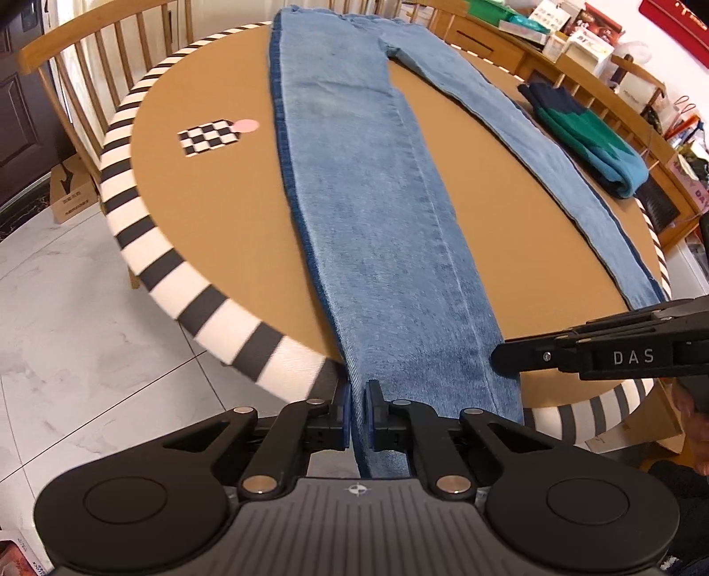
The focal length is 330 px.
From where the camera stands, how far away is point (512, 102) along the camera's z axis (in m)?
0.462

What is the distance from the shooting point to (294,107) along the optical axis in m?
0.279

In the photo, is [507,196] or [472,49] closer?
[507,196]

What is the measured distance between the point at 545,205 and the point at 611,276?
117 millimetres

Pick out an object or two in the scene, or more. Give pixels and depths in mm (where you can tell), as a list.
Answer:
- cluttered sideboard (576, 44)
- round brown table (213, 213): 210 mm

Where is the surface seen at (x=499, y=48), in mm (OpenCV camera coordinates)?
(495, -917, 839)

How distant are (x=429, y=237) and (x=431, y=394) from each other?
117 mm

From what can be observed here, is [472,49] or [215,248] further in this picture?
[472,49]

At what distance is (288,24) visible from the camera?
40.7 cm

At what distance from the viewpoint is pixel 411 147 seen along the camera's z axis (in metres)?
0.289

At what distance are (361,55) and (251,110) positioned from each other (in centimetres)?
23.3

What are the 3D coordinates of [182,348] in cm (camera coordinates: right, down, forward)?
(-52.6, 12.6, 88.4)

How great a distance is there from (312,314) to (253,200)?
101 millimetres

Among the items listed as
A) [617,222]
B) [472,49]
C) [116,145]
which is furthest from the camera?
[472,49]

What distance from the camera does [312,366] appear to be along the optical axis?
172 mm

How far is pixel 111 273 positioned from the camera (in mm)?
917

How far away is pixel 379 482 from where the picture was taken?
6.1 cm

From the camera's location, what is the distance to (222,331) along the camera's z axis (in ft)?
0.560
